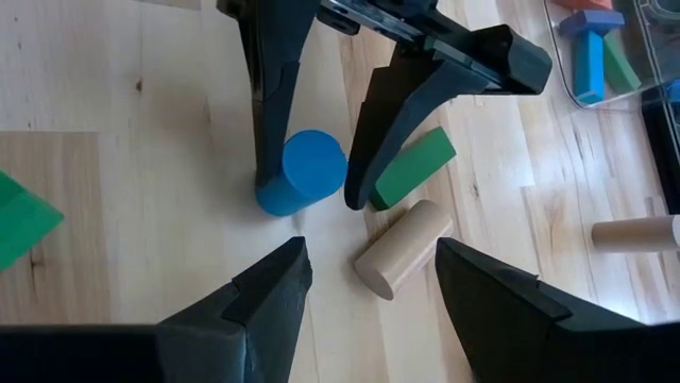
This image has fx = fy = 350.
Q: Suppose a calibration error shifted a marker from the green bar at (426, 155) to the blue cylinder at (310, 179). In which direction is the shift, left or right?
A: left
Q: If the camera's view of one object were obstructed by the other after lining them up, which would be doing the obstructing, the blue cylinder at (310, 179) or the green bar?
A: the blue cylinder
Q: In image terms, which way, right or left, should the gripper shift to go from the blue cylinder at (310, 179) over to the green bar?
A: right
